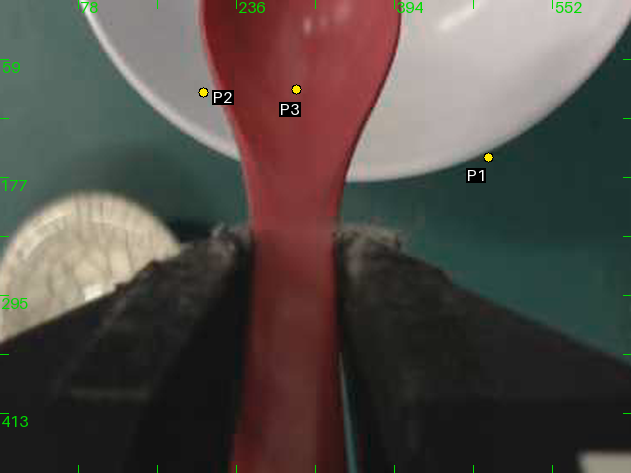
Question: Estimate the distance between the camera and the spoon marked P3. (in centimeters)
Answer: 17.5 cm

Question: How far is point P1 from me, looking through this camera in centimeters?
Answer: 33.5 cm

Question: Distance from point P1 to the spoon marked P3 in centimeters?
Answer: 16.9 cm

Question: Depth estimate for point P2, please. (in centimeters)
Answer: 29.7 cm

